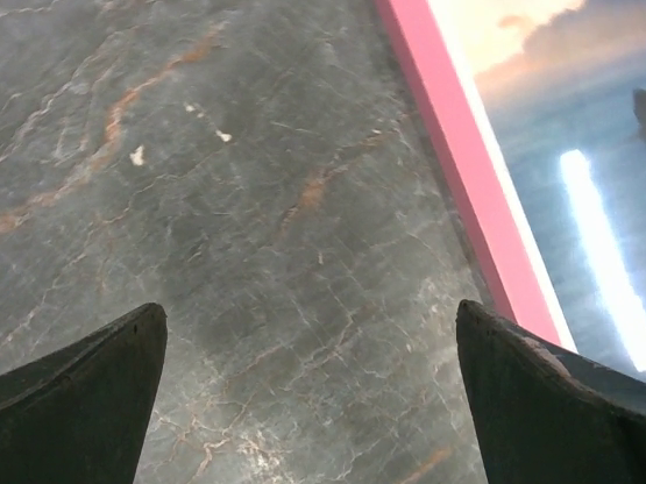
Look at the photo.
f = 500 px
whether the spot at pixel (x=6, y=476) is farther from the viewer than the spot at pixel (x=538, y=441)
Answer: Nope
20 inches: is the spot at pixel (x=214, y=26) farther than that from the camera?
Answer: Nope
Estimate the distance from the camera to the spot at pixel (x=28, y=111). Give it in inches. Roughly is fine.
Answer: 10 inches
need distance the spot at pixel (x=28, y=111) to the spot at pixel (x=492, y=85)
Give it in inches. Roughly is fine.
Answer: 10 inches
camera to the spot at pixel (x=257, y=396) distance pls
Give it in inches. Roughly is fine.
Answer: 11 inches
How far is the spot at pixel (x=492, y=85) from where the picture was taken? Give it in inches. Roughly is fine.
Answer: 11 inches
